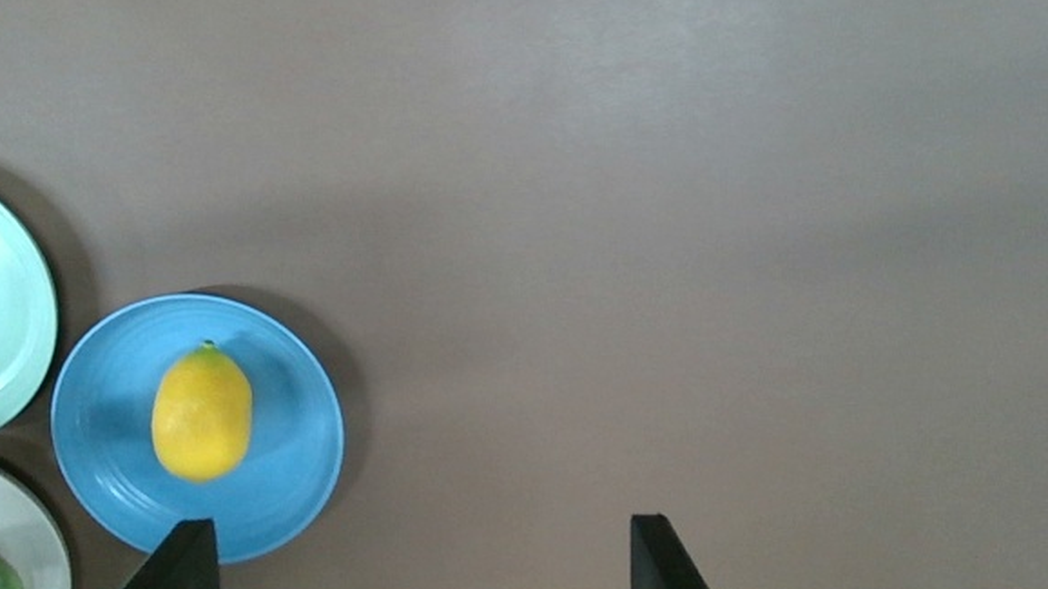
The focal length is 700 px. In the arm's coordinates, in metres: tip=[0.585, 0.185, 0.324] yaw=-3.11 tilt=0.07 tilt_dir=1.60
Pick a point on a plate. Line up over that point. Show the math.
Plate: pixel (272, 495)
Where the gripper would land: (451, 268)
Gap right in the picture ≈ -0.129 m
Gap up in the picture ≈ -0.161 m
Picture right, in the arm's axes = (cos(yaw), sin(yaw)) = (cos(-3.11), sin(-3.11)) = (-1.000, -0.032)
Picture up, in the arm's axes = (-sin(yaw), cos(yaw)) = (0.032, -1.000)
Move = gap right × picture right + gap up × picture up = -0.129 × (-1.000, -0.032) + (-0.161) × (0.032, -1.000) = (0.124, 0.165) m
New position = tip + move = (0.585, 0.185) + (0.124, 0.165) = (0.709, 0.350) m
Distance to move = √(0.124² + 0.165²) = 0.206 m
Lined up before moving (within 0.02 m)? 0.206 ≥ 0.02, so no
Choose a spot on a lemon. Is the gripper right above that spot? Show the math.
Lemon: pixel (200, 423)
Where the gripper would land: (451, 268)
Gap right in the picture ≈ -0.156 m
Gap up in the picture ≈ -0.084 m
Picture right, in the arm's axes = (cos(yaw), sin(yaw)) = (cos(-3.11), sin(-3.11)) = (-1.000, -0.032)
Picture up, in the arm's axes = (-sin(yaw), cos(yaw)) = (0.032, -1.000)
Move = gap right × picture right + gap up × picture up = -0.156 × (-1.000, -0.032) + (-0.084) × (0.032, -1.000) = (0.153, 0.089) m
New position = tip + move = (0.585, 0.185) + (0.153, 0.089) = (0.738, 0.274) m
Distance to move = √(0.153² + 0.089²) = 0.177 m
Lined up (within 0.02 m)? 0.177 ≥ 0.02, so no
